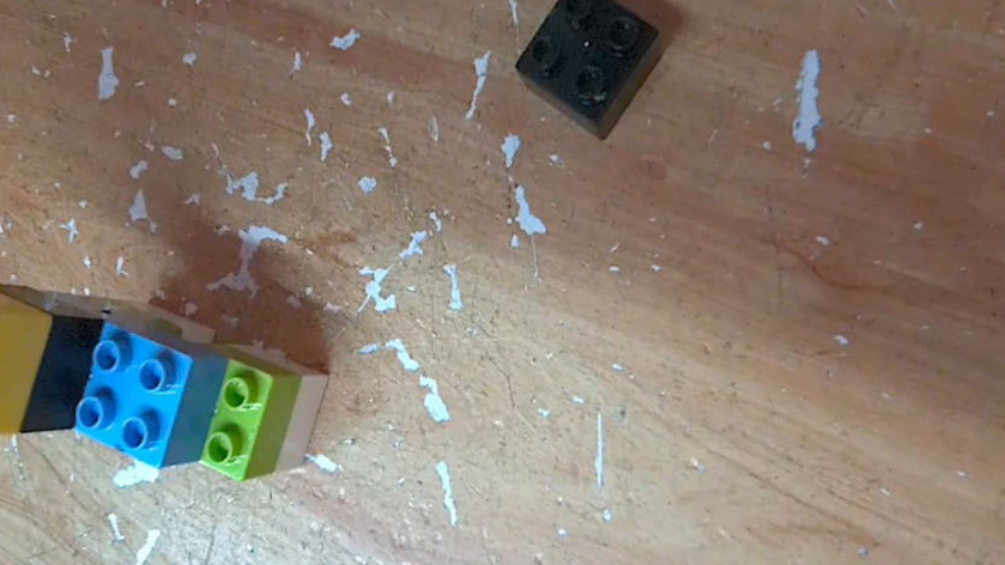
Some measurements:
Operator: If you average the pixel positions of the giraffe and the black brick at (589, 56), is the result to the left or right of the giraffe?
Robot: Right.
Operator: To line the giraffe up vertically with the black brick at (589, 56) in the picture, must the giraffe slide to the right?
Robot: Yes.
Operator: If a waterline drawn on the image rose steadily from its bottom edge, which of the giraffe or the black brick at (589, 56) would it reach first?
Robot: The giraffe.
